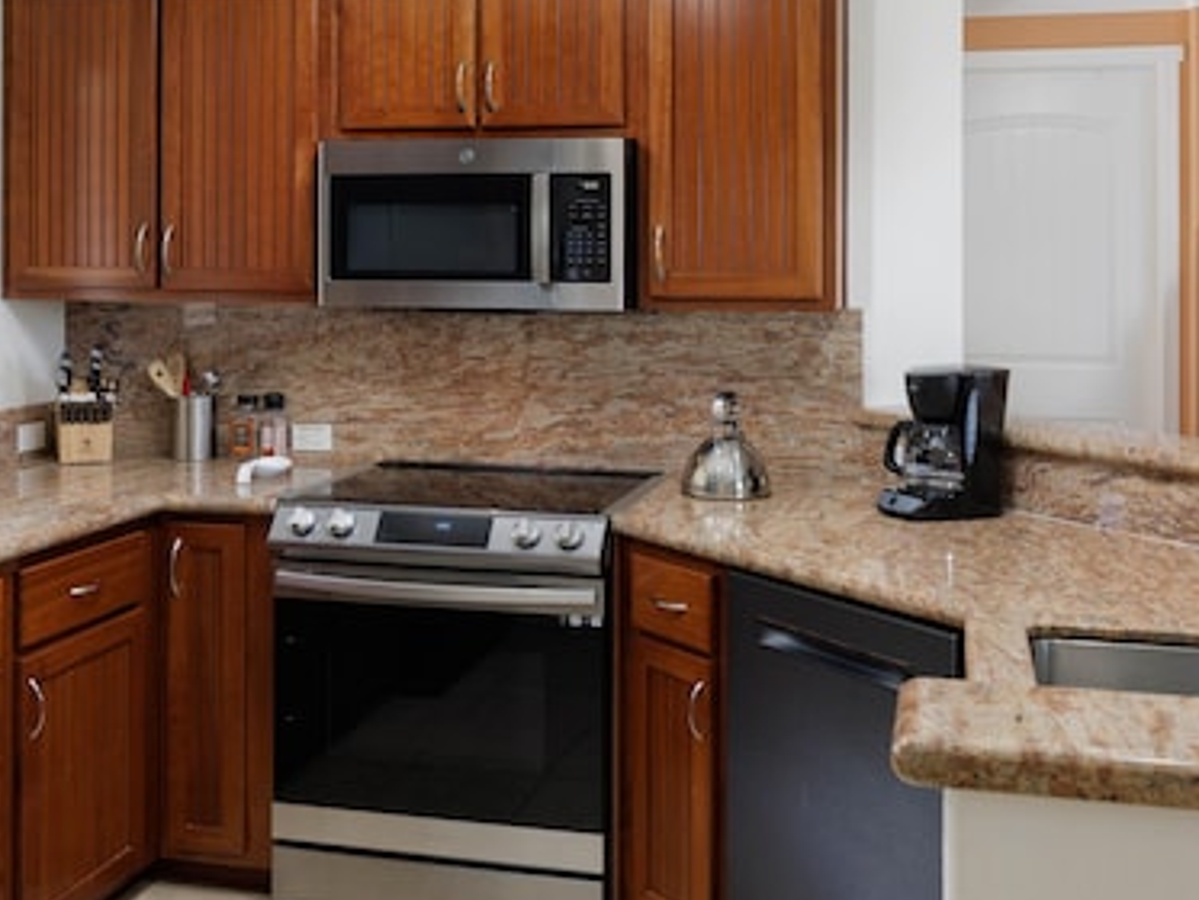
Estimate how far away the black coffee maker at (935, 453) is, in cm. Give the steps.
Endpoints: (943, 368), (943, 520)
Real size: about 31.4 cm
Size in pixels = 520 - 368 = 152 px
Focal length: about 1530 px
Distance = focal length * real size / size in pixels = 1530 * 31.4 / 152 = 316.1 cm
